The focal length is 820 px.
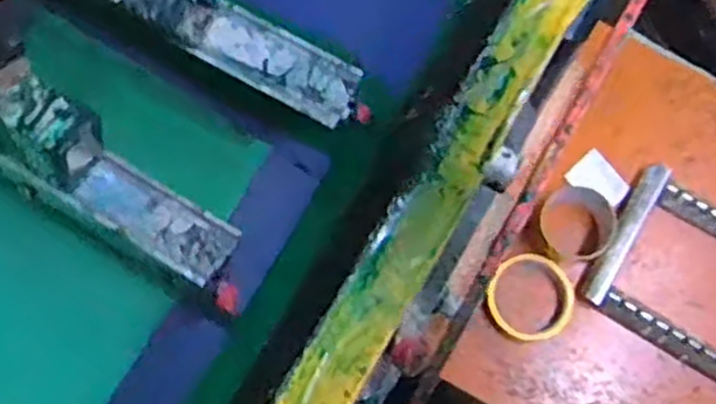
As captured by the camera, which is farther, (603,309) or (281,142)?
(603,309)

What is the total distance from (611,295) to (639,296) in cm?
3.5

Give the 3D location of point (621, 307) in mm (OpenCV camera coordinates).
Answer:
(287, 114, 888)

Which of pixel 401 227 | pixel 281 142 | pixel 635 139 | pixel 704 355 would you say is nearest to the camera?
pixel 401 227

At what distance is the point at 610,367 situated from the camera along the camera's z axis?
2.903 feet

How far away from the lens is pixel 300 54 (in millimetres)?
476

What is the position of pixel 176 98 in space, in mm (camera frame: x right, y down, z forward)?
(-131, -74, 590)

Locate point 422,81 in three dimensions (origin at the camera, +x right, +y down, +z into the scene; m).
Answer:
(0.047, -0.086, 0.589)

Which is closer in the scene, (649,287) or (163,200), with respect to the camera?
(163,200)

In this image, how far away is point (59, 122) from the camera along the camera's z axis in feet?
1.31

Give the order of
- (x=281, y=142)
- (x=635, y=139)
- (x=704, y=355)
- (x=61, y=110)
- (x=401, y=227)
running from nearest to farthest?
(x=61, y=110), (x=401, y=227), (x=281, y=142), (x=704, y=355), (x=635, y=139)

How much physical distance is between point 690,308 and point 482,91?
1.654 ft

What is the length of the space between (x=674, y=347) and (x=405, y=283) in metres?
0.50

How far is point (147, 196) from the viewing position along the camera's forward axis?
1.433 ft

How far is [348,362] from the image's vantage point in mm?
495

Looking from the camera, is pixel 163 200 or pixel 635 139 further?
pixel 635 139

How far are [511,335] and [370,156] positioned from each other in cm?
37.8

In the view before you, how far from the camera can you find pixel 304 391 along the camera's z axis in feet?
1.59

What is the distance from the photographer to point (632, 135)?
38.49 inches

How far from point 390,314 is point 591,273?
1.500ft

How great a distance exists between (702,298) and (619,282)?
97 millimetres

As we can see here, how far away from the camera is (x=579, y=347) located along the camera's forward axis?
88.8cm

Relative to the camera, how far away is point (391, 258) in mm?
508
